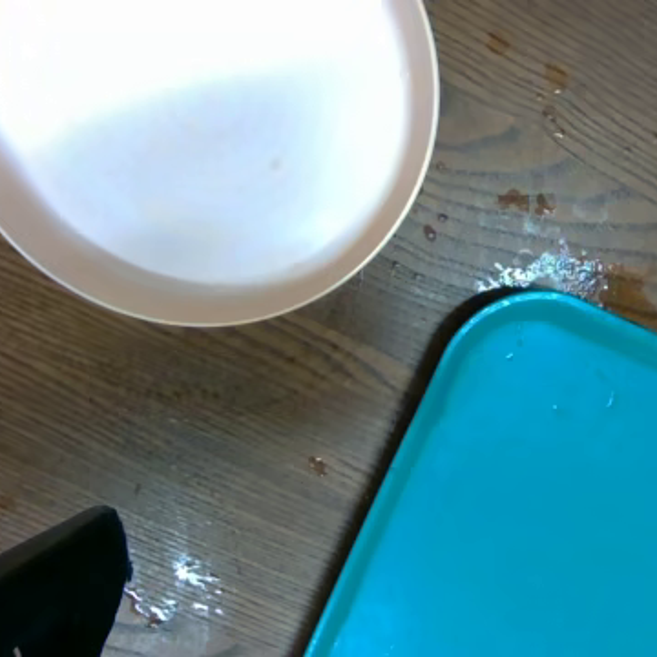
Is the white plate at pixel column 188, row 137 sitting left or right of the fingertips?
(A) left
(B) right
A
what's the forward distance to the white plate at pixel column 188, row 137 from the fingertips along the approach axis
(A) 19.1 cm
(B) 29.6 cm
A
